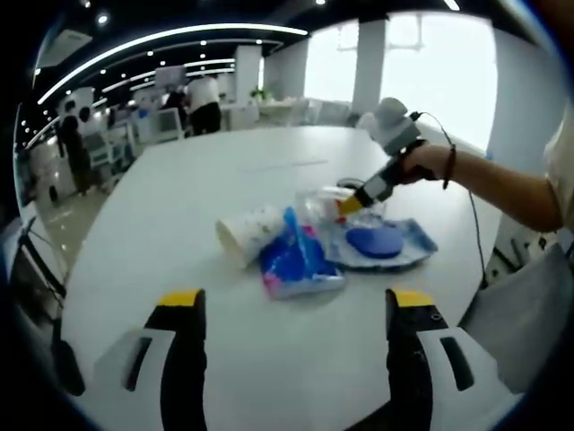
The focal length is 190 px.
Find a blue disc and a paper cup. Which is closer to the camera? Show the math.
Blue disc: pixel (381, 242), depth ≈ 29.4 cm
Paper cup: pixel (244, 233), depth ≈ 22.8 cm
Comparison: 22.8 < 29.4
Closer: paper cup
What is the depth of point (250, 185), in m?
0.455
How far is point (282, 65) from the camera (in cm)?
435.8
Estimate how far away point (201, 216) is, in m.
0.343
